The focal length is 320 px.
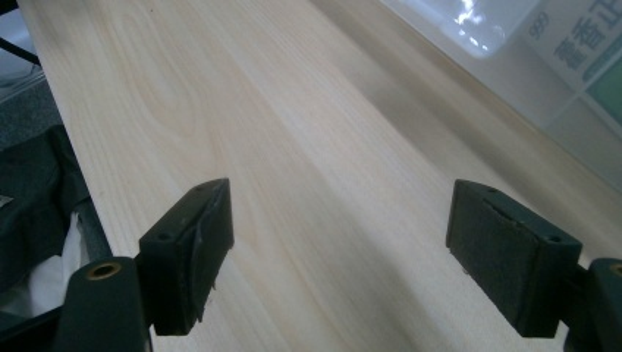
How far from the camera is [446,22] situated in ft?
0.41

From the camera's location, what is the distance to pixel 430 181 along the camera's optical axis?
15.8 cm

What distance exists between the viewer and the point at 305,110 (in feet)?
0.60

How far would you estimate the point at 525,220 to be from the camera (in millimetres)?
72

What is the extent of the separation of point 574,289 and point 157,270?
3.34 inches

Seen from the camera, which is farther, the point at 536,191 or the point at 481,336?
the point at 536,191

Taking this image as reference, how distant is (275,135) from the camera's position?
17.7 cm

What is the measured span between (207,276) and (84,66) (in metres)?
0.21

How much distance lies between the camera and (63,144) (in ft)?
0.94

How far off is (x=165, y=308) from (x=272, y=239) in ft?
0.28

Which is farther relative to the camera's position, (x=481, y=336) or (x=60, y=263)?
(x=60, y=263)

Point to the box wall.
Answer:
(580,66)

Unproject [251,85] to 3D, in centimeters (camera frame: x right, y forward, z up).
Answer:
(-3.6, 19.3, 5.5)

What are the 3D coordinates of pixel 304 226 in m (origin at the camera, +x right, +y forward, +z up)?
(-0.003, 0.155, -0.025)

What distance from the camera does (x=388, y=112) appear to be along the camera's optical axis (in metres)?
0.18

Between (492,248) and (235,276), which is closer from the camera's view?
(492,248)

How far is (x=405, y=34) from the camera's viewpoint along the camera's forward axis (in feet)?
0.65

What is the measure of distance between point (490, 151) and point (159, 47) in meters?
0.21
